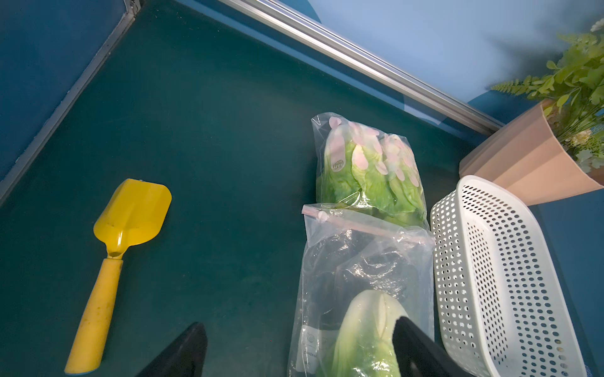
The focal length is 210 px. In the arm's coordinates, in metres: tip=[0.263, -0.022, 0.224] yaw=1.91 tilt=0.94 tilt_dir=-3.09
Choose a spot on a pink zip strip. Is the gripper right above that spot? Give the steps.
Pink zip strip: pixel (358, 226)
Where the gripper would land: (239, 312)
Error right in the picture ~ 0.146 m
Error up in the picture ~ 0.101 m
Picture right, in the arm's axes = (cos(yaw), sin(yaw)) = (cos(1.91), sin(1.91)) = (-0.333, 0.943)
Picture up, in the arm's axes = (-sin(yaw), cos(yaw)) = (-0.943, -0.333)
Move = error right * picture right + error up * picture up = 0.146 * (-0.333, 0.943) + 0.101 * (-0.943, -0.333) = (-0.144, 0.104) m
Goal = tip + move = (0.263, -0.022) + (-0.144, 0.104) = (0.119, 0.082) m
Length of the move = sqrt((-0.144)**2 + 0.104**2) = 0.178 m
Lined up (within 0.02 m)? 0.178 >= 0.02, so no
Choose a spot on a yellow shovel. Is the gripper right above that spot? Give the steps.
Yellow shovel: pixel (131, 212)
Where the gripper would land: (239, 312)
Error right in the picture ~ -0.134 m
Error up in the picture ~ 0.098 m
Picture right, in the arm's axes = (cos(yaw), sin(yaw)) = (cos(1.91), sin(1.91)) = (-0.333, 0.943)
Picture up, in the arm's axes = (-sin(yaw), cos(yaw)) = (-0.943, -0.333)
Move = error right * picture right + error up * picture up = -0.134 * (-0.333, 0.943) + 0.098 * (-0.943, -0.333) = (-0.048, -0.159) m
Goal = tip + move = (0.263, -0.022) + (-0.048, -0.159) = (0.215, -0.181) m
Length of the move = sqrt((-0.048)**2 + (-0.159)**2) = 0.166 m
Lined up (within 0.02 m)? 0.166 >= 0.02, so no
